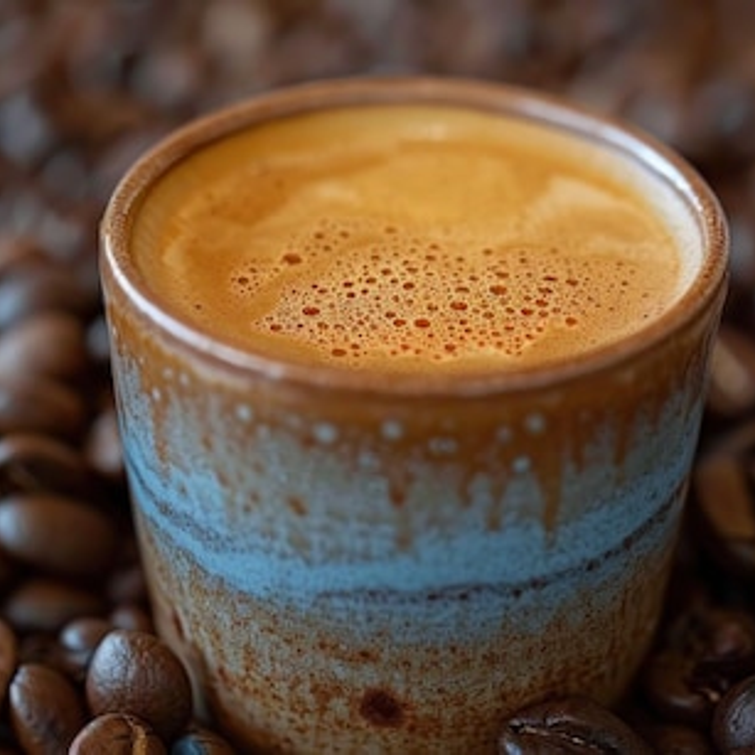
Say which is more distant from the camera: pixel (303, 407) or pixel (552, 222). pixel (552, 222)
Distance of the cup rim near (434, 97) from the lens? 0.197 metres
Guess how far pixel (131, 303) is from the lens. 0.167 metres
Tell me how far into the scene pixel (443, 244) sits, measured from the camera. 0.181 metres
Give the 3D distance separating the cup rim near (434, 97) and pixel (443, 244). 0.021 metres
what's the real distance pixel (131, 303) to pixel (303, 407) 0.017 metres
